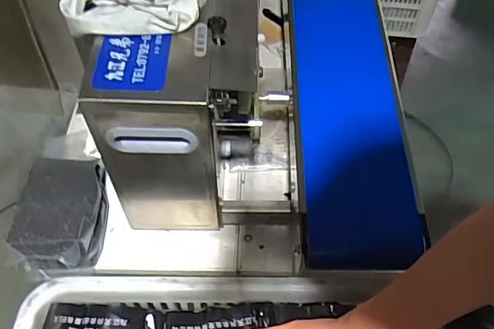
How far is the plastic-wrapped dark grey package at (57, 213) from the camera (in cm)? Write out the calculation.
Edge pixels: (57, 158), (57, 270)
Actual size ~ 15.8 cm
Size in the image = 270 - 158 = 112 px
Focal length ~ 450 px
Distance = focal length * actual size / size in the image = 450 * 15.8 / 112 = 63.5 cm
